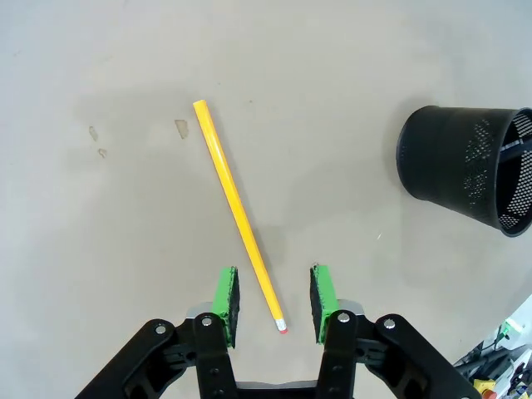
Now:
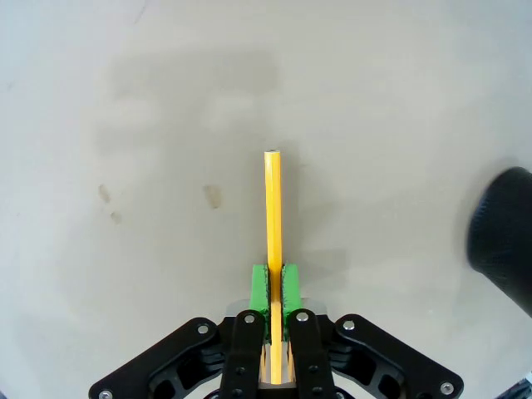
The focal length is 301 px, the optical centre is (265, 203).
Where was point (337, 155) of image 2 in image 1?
[274, 94]
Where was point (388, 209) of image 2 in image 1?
[319, 137]
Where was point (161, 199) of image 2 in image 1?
[140, 133]
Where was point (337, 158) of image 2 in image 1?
[274, 96]
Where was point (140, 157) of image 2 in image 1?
[125, 101]
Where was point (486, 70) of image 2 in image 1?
[391, 32]
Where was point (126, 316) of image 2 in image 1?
[104, 250]
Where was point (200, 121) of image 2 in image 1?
[172, 72]
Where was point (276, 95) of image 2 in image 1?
[227, 52]
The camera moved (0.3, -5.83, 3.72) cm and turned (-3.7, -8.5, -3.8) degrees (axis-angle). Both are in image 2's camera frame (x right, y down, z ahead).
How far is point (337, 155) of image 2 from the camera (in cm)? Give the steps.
Same point in image 1: (274, 94)
Lens distortion: small
Corrected for the turn = (274, 94) rotated by (3.7, 8.5, 3.8) degrees = (328, 72)
Shift in y = 72 - 155 = -83 px
Pixels from centre = 72 - 203 = -131 px
Depth = (focal length * move down - pixels from centre * move ahead) / shift = (301 * (-5.83) - (-131) * 3.72) / (-83) = (-1754.83 - (-487.32)) / (-83) = -1267.51 / (-83) = 15.3 cm
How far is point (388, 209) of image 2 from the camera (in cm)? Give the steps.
Same point in image 1: (319, 137)
Lens distortion: too large to triangulate
Estimated depth ≈ 15.6 cm
